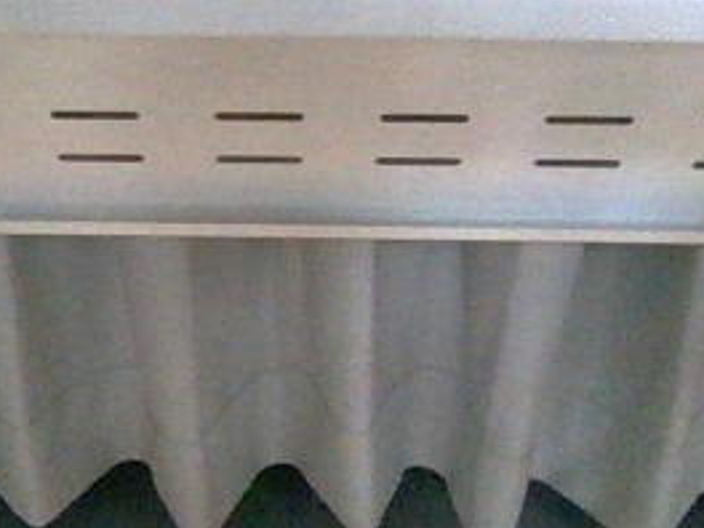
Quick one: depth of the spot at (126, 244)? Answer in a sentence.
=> Measured from the camera, the spot at (126, 244) is 66.7cm away.
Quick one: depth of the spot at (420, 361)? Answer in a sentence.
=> Measured from the camera, the spot at (420, 361) is 74.2cm away.
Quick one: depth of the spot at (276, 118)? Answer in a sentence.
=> Measured from the camera, the spot at (276, 118) is 56.2cm away.
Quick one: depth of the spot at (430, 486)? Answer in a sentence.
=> Measured from the camera, the spot at (430, 486) is 80.2cm away.
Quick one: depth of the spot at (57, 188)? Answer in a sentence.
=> Measured from the camera, the spot at (57, 188) is 58.1cm away.
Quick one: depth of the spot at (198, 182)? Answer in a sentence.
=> Measured from the camera, the spot at (198, 182) is 59.2cm away.
